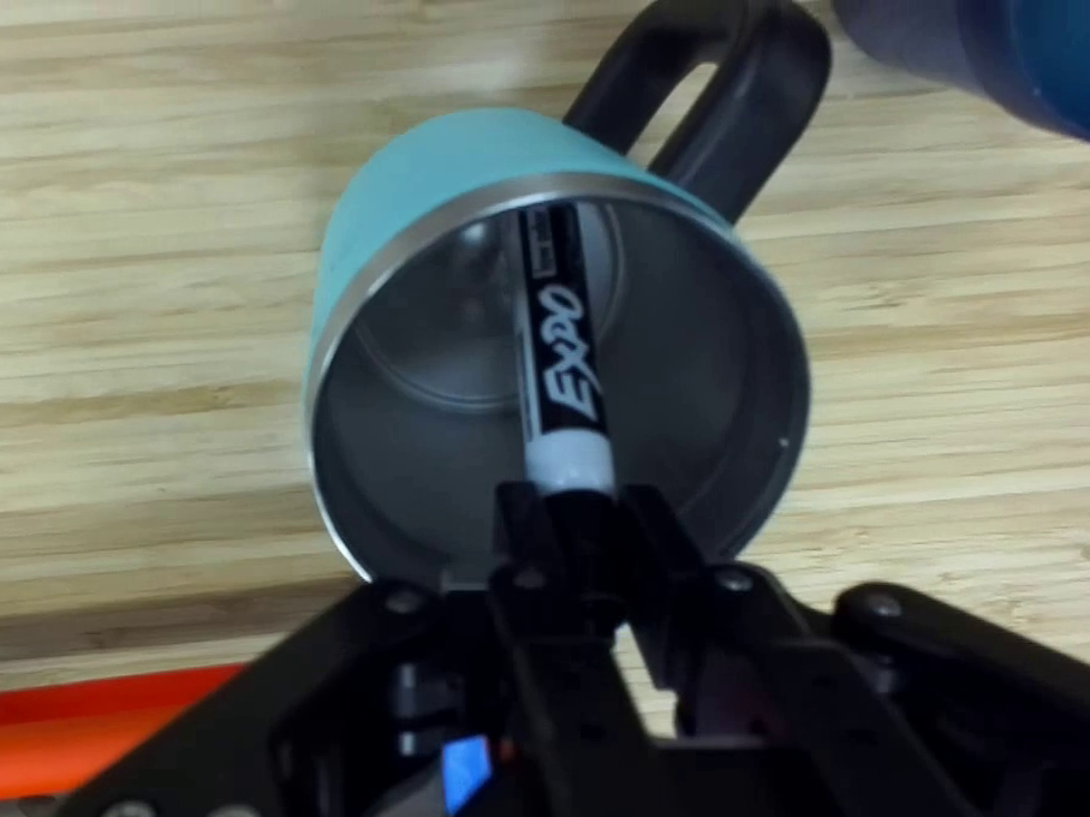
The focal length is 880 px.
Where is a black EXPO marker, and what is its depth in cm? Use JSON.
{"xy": [567, 452], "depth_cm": 16.5}
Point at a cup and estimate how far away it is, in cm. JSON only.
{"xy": [1080, 64], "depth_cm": 17.8}
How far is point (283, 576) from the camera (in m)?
0.30
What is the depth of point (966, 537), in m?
0.32
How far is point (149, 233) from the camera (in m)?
0.25
